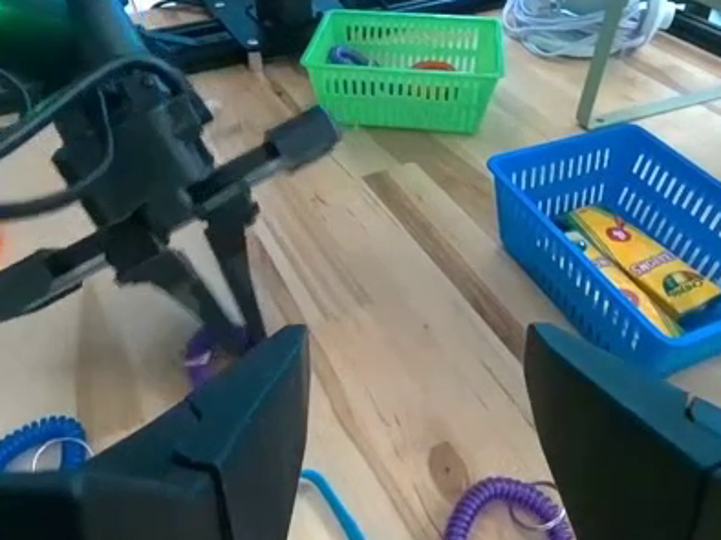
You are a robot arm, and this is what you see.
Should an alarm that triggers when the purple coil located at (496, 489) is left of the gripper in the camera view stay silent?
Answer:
yes
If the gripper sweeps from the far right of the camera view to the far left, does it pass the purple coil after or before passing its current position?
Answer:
before
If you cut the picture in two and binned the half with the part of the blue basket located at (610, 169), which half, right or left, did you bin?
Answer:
right
